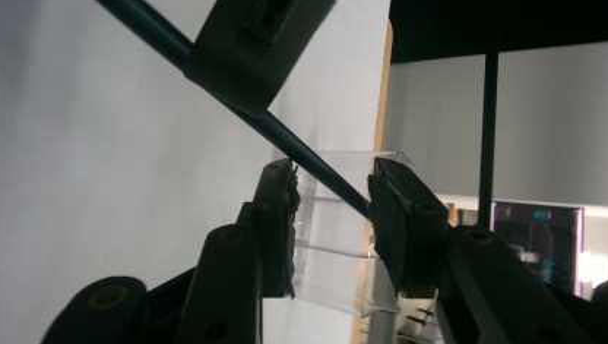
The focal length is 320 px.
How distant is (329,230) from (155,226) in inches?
5.22

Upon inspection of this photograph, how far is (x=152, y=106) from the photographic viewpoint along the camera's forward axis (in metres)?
0.176

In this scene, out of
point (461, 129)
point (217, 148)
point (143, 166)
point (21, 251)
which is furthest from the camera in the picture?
point (461, 129)

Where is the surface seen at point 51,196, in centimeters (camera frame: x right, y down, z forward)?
(-11.0, 1.1, 13.7)

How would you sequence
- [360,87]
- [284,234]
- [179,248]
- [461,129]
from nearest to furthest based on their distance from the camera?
[284,234] → [179,248] → [360,87] → [461,129]

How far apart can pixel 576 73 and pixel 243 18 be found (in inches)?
66.54

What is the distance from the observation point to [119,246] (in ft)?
0.536

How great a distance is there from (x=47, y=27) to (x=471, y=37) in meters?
1.710

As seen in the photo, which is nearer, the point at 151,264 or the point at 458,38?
the point at 151,264

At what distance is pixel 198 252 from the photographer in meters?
0.208

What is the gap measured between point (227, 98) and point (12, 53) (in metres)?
0.107

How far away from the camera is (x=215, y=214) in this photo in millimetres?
220

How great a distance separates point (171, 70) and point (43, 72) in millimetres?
64

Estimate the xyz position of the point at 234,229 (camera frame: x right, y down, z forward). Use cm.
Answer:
(-1.6, 1.3, 7.2)

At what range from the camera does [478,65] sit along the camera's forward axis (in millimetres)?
1441

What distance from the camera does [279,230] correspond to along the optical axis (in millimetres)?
76

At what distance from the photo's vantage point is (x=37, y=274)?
13.4 centimetres

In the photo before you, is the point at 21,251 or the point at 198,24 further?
the point at 198,24

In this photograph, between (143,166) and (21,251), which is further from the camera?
(143,166)

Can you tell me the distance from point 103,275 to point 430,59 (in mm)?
1693

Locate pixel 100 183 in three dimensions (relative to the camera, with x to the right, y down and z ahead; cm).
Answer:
(-10.0, 0.6, 15.4)

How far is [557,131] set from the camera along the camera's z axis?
4.235ft

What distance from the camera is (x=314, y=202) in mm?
273
